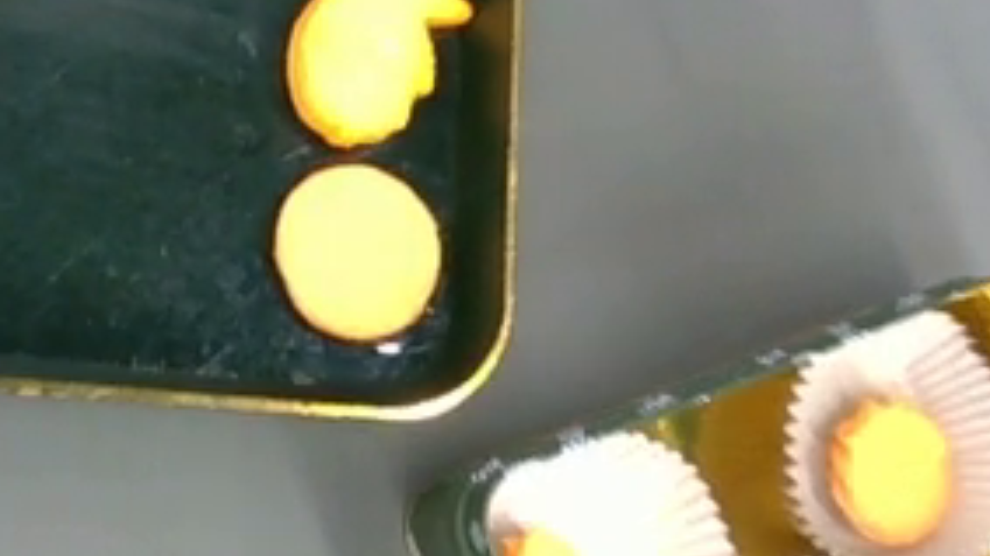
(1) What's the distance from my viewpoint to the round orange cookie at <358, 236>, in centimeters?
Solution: 33.8cm
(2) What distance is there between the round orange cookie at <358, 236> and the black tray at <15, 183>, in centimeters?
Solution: 8.1cm
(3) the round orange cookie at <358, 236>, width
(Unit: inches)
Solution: 1.6in
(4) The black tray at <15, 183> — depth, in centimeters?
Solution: 31.7cm
